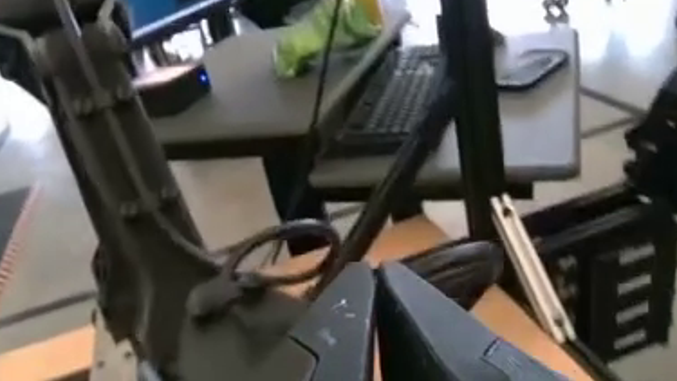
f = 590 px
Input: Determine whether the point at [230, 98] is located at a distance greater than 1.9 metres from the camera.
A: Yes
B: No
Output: B
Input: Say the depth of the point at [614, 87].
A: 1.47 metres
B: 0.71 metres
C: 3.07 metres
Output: C
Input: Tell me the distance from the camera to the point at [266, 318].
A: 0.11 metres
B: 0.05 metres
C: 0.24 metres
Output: C
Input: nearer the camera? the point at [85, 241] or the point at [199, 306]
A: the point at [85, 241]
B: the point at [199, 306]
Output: B
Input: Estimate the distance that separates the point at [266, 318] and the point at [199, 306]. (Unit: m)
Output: 0.03 metres.
